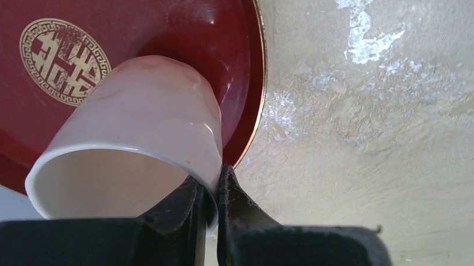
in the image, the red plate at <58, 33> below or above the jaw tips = Above.
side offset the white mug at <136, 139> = Left by 28 millimetres.
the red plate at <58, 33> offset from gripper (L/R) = Left by 113 millimetres.
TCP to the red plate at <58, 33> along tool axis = 89 millimetres.
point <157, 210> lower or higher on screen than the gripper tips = Lower.
